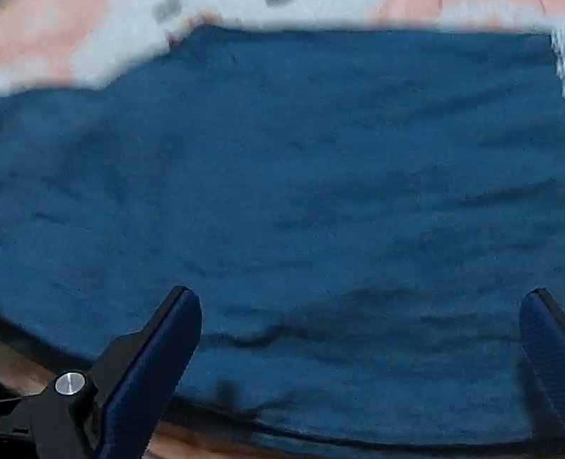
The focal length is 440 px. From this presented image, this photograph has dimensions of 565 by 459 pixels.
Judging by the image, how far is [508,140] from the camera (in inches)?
6.33

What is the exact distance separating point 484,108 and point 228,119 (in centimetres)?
12.9

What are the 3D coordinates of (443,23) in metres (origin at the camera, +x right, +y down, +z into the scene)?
(0.101, -0.132, 0.242)

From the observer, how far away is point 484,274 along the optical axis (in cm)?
13.6

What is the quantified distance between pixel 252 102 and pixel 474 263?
0.143m

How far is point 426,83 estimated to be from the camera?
7.64 inches

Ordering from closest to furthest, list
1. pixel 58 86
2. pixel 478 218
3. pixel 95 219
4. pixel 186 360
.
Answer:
pixel 186 360, pixel 478 218, pixel 95 219, pixel 58 86

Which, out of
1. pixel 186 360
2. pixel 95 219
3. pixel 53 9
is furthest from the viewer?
pixel 53 9

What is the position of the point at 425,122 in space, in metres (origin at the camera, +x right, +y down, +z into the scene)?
(0.064, -0.048, 0.182)

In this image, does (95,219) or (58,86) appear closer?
(95,219)

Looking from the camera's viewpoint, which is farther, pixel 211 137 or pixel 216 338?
pixel 211 137

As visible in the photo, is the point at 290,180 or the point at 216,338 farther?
the point at 290,180

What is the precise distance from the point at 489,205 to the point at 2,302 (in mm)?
245

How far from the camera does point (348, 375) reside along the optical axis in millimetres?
139

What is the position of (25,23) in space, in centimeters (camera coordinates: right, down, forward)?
(-38.0, -26.8, 48.4)

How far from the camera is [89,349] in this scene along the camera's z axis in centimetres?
17.4

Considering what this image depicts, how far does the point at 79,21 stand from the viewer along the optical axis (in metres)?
0.413

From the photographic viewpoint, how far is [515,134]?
0.528 ft

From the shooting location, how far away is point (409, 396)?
129 millimetres

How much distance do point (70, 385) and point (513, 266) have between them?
0.447ft

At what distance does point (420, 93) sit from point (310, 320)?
11.9cm

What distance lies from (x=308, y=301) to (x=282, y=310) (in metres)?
0.010

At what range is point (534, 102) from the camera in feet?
0.542
